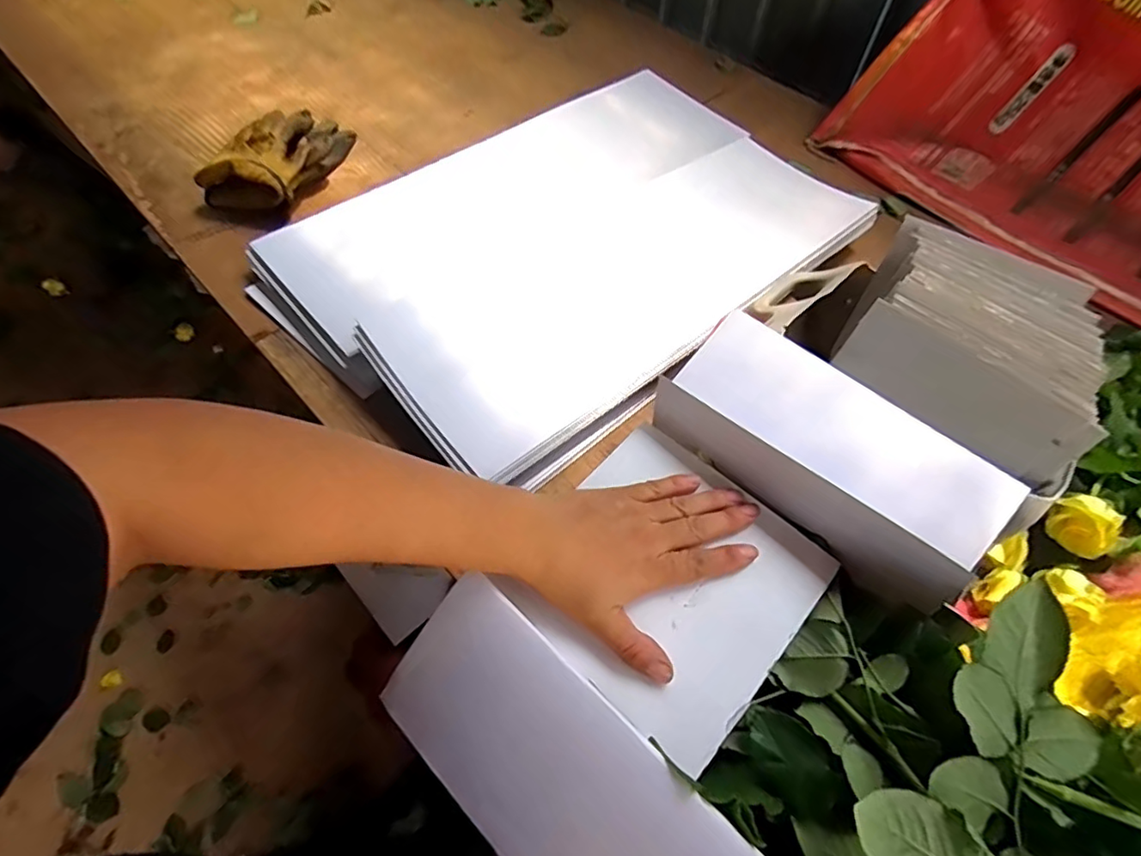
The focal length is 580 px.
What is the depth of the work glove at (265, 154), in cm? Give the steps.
Opposite edges: (210, 206), (331, 120)
Real size ≈ 19.3 cm
Apparent size = √((331 − 210)² + (206 − 120)²) = 148 px
Distance from the camera = focal length × real size / apparent size = 580 × 19.3 / 148 = 75.6 cm
